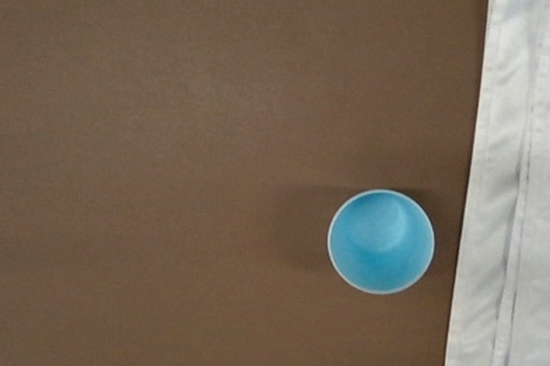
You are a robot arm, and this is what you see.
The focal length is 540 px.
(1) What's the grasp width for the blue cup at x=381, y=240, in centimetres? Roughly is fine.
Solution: 9
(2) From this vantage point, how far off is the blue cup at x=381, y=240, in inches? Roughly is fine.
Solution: 19
